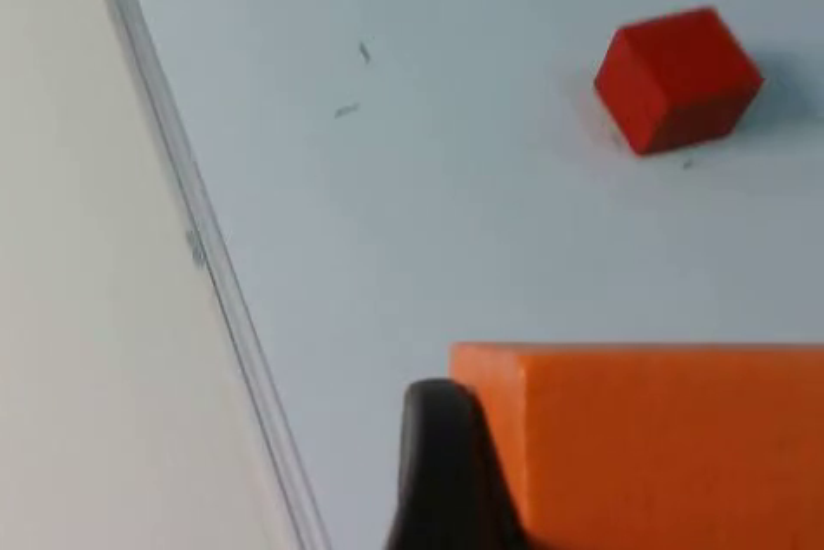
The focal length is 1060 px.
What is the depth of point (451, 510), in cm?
8.6
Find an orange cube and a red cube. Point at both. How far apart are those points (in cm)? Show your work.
Orange cube: pixel (686, 438), depth ≈ 9.0 cm
Red cube: pixel (679, 78), depth ≈ 49.2 cm
Offset across the image ≈ 15.0 cm
Depth offset = 49.2 - 9.0 = 40.2 cm
Total distance = √(offset across the image² + depth offset²) = √(15.0² + 40.2²) = 42.9 cm
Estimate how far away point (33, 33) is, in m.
0.582
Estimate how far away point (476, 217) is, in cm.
50.7
